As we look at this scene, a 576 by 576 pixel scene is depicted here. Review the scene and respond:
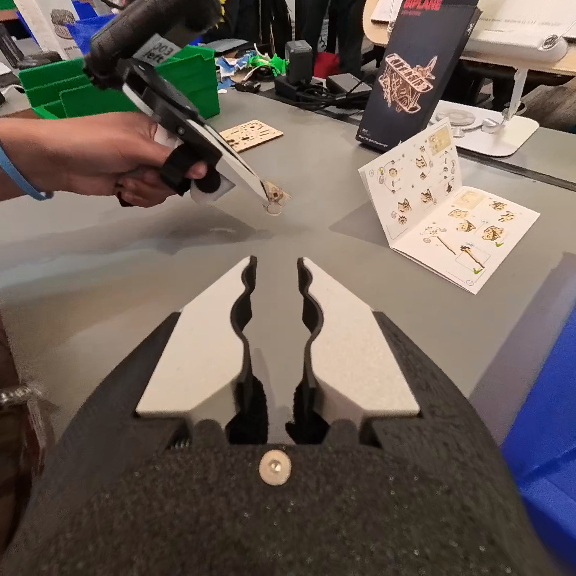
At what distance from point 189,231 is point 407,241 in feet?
0.834

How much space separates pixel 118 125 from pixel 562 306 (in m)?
0.425

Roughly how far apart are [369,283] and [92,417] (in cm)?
24.0

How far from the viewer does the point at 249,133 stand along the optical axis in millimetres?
481

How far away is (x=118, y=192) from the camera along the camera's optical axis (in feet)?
0.881

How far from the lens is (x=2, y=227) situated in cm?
33.6

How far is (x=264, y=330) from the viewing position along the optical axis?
0.233 meters

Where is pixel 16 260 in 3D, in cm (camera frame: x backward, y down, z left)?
(-29.7, -3.2, 31.9)

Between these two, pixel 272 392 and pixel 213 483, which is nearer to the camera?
pixel 213 483

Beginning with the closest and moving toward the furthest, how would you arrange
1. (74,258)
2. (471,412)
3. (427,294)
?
1. (471,412)
2. (427,294)
3. (74,258)

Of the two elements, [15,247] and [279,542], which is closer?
[279,542]

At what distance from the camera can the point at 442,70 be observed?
0.329 m

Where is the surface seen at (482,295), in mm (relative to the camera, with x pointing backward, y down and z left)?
(-249, 7, -179)

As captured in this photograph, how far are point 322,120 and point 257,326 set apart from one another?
461 mm

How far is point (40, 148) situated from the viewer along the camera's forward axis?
21.4 cm

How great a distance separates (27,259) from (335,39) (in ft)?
8.050

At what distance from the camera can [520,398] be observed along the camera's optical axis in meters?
0.192

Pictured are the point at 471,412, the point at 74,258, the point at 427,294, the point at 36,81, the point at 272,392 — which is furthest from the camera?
the point at 36,81

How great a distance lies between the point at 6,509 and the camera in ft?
0.566

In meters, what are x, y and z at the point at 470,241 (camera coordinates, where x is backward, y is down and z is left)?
(-0.287, -0.050, -0.194)

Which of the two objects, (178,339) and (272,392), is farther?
(272,392)

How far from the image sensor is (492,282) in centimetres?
25.8

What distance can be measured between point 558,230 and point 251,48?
103.0cm
